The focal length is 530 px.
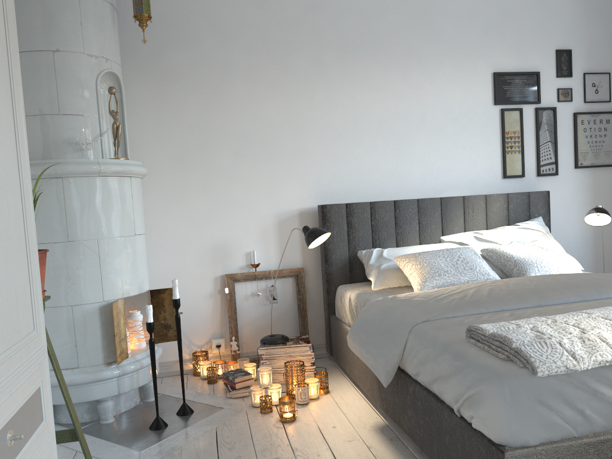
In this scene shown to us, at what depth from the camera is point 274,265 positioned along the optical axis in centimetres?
358

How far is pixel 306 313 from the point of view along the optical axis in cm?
357

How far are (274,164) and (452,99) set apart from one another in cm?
136

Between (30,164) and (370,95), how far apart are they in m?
2.18

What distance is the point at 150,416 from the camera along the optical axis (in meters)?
2.76

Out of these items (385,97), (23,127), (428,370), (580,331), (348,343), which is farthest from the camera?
(385,97)

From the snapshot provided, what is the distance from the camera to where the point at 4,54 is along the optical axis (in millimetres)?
1032

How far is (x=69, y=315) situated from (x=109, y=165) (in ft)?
2.52

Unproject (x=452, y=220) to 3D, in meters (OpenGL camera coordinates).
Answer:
(1.01, 0.13, -3.64)

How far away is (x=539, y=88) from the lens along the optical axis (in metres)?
3.88

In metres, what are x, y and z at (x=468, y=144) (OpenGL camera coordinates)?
(1.17, 0.68, -3.81)

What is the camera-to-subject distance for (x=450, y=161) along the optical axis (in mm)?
3788

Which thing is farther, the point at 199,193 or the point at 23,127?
the point at 199,193

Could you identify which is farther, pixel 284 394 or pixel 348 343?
pixel 284 394

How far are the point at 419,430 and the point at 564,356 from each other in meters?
0.76

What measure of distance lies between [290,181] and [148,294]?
119 cm

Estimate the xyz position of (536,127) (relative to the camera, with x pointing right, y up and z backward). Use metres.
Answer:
(1.70, 0.82, -3.89)

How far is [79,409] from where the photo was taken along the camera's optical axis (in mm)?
2724

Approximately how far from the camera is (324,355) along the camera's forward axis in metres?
3.64

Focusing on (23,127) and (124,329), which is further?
(124,329)

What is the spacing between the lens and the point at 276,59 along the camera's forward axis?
351cm

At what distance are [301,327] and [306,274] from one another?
36cm

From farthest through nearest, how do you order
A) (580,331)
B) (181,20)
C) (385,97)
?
1. (385,97)
2. (181,20)
3. (580,331)
